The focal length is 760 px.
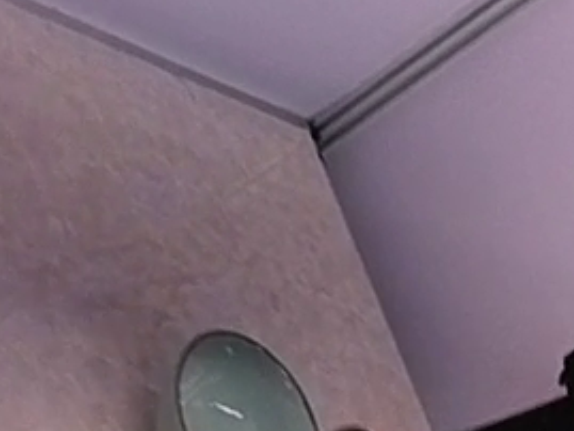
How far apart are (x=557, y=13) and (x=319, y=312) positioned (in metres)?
0.435

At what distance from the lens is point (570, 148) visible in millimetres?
765

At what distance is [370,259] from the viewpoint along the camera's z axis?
0.895 metres

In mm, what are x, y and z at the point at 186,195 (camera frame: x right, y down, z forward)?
(-83, -16, 623)

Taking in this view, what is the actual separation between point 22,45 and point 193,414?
1.002ft

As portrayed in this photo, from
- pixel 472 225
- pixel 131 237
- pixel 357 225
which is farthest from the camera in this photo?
pixel 357 225

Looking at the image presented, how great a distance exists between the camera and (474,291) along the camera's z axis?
0.807 metres

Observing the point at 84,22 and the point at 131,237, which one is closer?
the point at 131,237

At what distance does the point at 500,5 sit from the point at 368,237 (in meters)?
0.317

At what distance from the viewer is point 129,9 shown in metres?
0.671

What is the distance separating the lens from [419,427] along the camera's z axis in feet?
2.336

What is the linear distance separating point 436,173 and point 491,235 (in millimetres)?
104

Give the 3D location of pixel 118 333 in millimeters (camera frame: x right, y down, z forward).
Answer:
(-110, 78, 482)

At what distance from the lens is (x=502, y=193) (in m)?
0.806

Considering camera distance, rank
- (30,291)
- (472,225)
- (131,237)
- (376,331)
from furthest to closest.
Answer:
(472,225), (376,331), (131,237), (30,291)

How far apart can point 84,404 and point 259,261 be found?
25.9 centimetres

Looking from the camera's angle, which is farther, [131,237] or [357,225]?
[357,225]

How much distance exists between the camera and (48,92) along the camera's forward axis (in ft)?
1.801

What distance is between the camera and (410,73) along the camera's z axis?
0.882 metres

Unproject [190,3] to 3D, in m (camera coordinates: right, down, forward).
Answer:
(-0.093, -0.198, 0.688)

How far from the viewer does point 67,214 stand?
0.502m

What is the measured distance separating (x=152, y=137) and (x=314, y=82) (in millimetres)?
292

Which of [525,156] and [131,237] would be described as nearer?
[131,237]
